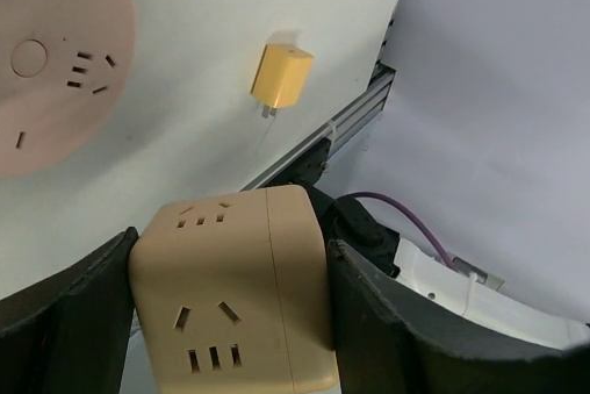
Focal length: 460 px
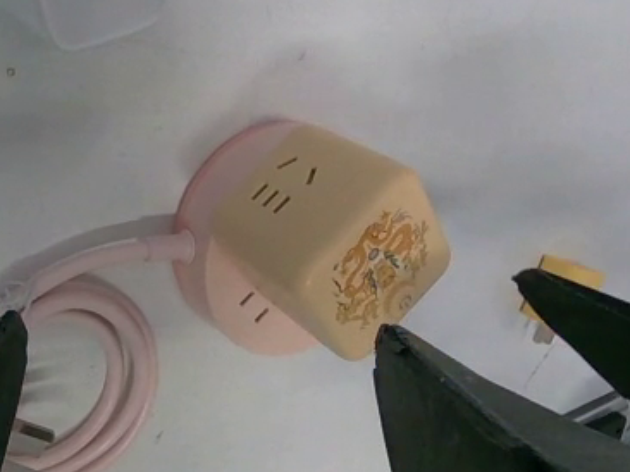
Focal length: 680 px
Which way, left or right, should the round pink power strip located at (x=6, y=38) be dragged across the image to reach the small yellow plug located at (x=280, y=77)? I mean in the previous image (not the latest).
right
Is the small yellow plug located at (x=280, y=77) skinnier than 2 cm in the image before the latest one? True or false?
false
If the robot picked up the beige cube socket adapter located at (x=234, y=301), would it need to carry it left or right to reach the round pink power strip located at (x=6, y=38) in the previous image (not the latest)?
left
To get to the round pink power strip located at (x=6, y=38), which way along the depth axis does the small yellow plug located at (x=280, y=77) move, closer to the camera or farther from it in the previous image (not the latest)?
closer
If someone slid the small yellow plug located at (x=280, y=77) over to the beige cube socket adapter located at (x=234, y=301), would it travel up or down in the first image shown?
down
